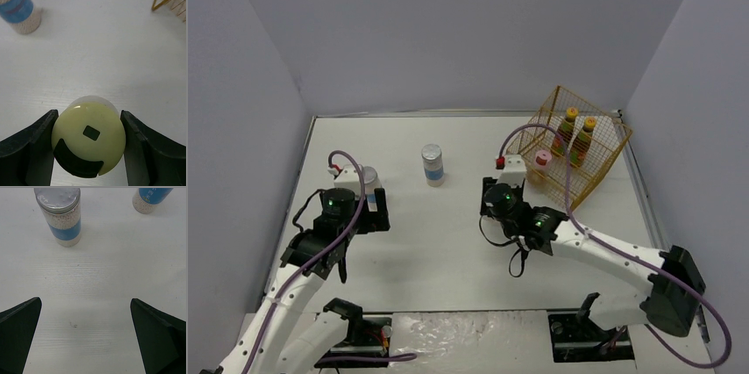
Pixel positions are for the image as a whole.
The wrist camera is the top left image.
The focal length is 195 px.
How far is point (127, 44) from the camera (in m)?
0.328
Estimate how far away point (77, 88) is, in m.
0.321
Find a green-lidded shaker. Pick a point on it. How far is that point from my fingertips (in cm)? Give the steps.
Where the fingertips would meet: pixel (89, 114), depth ~ 14.9 cm
Green-lidded shaker: pixel (88, 142), depth ~ 11.5 cm
Ahead = object depth - fingertip depth = 11.5 - 14.9 = -3.4 cm
Right of the fingertips ~ -0.1 cm
Down from the fingertips ~ 1.2 cm
Distance = sqrt(ahead**2 + right**2 + down**2) = sqrt((-3.4)**2 + (-0.1)**2 + 1.2**2) = 3.6 cm
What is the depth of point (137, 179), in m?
0.094
